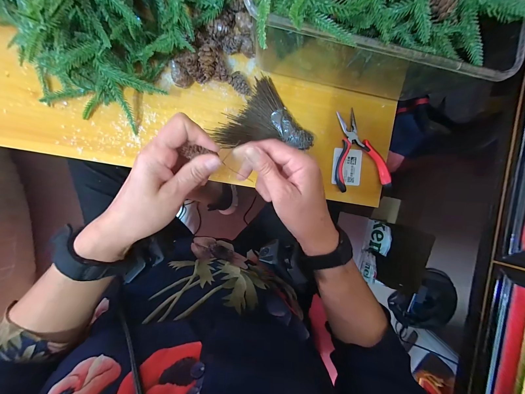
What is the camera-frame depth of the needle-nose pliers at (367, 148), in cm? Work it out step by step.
Edge pixels: (339, 113), (340, 190)
Physical size across the view ~ 12.5 cm
Size in the image = sqrt((340 - 339)**2 + (190 - 113)**2) = 77 px
Focal length ~ 230 px
Distance = focal length * physical size / size in the image = 230 * 12.5 / 77 = 37.3 cm
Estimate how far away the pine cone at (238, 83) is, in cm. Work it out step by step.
Edge pixels: (231, 73), (250, 94)
Physical size across the view ~ 4.2 cm
Size in the image = sqrt((250 - 231)**2 + (94 - 73)**2) = 28 px
Distance = focal length * physical size / size in the image = 230 * 4.2 / 28 = 34.5 cm
